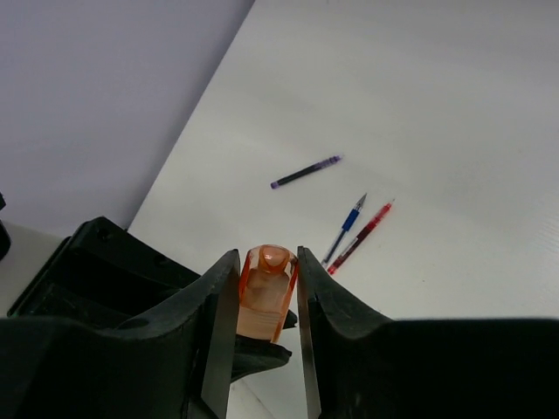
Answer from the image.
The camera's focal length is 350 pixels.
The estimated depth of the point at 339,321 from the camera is seven centimetres.
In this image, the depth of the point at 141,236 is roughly sixty-eight centimetres.
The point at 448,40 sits forty-three centimetres from the camera.
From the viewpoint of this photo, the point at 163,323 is seven centimetres away.
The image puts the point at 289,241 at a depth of forty-nine centimetres.
